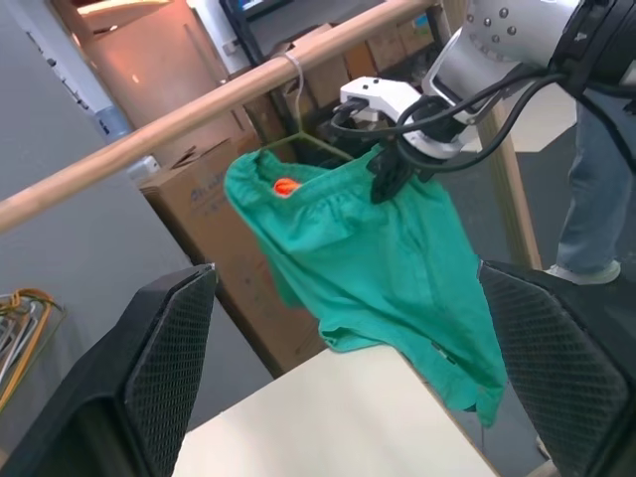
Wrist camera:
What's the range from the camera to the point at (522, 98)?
About 11.1 inches.
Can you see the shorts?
Yep.
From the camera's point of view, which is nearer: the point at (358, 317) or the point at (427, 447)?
The point at (427, 447).
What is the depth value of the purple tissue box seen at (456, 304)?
No purple tissue box in this image.
